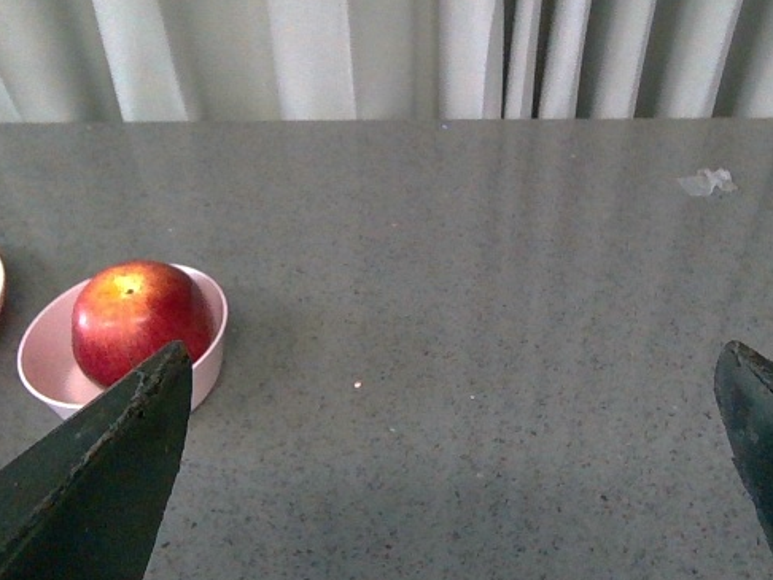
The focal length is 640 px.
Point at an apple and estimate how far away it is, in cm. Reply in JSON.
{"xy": [140, 305], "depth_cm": 34.6}
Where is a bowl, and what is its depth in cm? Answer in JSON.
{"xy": [53, 375], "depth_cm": 36.9}
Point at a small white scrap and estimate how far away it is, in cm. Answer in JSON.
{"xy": [699, 185], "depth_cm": 58.9}
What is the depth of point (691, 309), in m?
0.444
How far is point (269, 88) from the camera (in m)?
0.707
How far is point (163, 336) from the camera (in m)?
0.347
